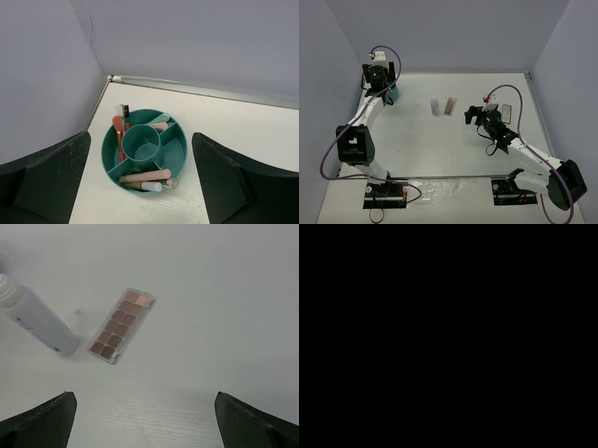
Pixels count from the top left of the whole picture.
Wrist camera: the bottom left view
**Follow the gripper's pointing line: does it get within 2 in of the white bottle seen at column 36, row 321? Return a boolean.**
False

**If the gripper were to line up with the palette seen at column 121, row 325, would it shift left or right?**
Left, as far as I can tell.

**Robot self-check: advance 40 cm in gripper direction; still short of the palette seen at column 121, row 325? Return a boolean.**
False

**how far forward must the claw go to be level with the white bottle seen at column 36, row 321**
I'd say 0.155 m.

